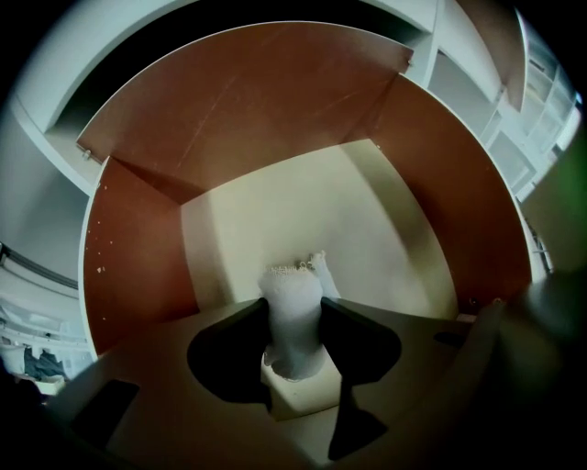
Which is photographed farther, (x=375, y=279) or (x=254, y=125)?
(x=375, y=279)

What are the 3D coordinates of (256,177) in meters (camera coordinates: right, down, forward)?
(-0.042, -0.062, 0.147)

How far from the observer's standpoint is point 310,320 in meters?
0.09

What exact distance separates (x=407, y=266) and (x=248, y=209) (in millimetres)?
179

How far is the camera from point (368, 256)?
125 mm

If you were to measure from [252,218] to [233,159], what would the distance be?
2.45 inches

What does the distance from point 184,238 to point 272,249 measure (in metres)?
0.10

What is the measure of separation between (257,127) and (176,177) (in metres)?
0.09

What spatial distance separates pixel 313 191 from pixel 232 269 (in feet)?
0.37

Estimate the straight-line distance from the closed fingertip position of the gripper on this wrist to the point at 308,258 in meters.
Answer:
0.03

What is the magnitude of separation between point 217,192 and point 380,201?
0.18m

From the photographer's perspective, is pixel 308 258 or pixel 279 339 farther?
pixel 308 258

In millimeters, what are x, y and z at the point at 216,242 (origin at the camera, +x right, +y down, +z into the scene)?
(-76, 10, 127)

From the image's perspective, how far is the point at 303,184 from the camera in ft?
0.47

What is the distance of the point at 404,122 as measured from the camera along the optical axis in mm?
106

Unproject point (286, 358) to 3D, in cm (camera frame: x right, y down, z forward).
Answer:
(-0.5, 9.6, 8.4)

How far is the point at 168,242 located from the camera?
104 millimetres

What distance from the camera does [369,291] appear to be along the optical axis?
11.7 centimetres

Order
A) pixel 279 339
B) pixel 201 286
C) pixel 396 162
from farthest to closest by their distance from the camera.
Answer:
pixel 396 162 → pixel 201 286 → pixel 279 339

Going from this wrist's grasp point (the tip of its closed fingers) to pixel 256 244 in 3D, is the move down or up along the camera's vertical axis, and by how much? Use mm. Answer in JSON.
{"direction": "up", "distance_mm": 42}

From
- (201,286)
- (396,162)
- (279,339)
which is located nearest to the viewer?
(279,339)

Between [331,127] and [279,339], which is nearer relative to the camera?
[279,339]

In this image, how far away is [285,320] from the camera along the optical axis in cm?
8.4

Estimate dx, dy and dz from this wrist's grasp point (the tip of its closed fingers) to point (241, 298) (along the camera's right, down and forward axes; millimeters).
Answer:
(-55, 7, 5)

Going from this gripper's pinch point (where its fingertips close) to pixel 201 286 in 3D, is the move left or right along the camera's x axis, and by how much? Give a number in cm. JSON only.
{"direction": "left", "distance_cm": 9.8}

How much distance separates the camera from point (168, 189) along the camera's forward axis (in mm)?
110

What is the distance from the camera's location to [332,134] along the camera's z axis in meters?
0.14
